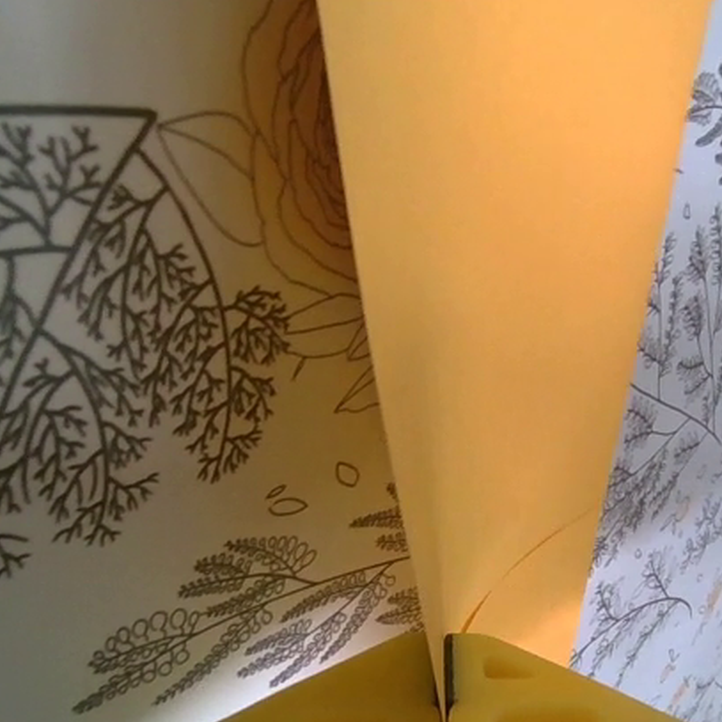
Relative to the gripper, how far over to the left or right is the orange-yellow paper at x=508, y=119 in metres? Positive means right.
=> 0.009
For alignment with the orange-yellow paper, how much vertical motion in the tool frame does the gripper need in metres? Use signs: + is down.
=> -0.067
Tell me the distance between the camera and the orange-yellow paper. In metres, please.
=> 0.093
